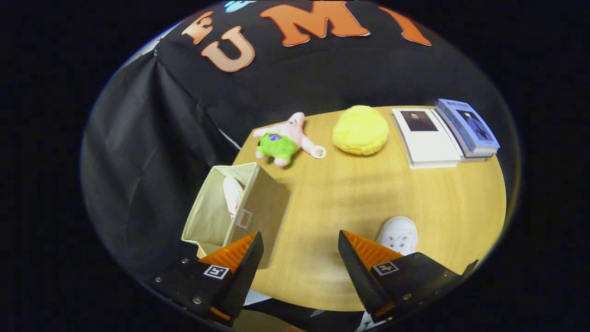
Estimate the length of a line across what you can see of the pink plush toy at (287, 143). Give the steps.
Actual size ≈ 19.6 cm
Opposite edges: (257, 157), (306, 136)
Size in the image = sqrt((306 - 257)^2 + (157 - 136)^2) = 53 px
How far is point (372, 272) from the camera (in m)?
0.07
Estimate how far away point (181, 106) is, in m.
0.65
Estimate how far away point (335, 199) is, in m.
0.39
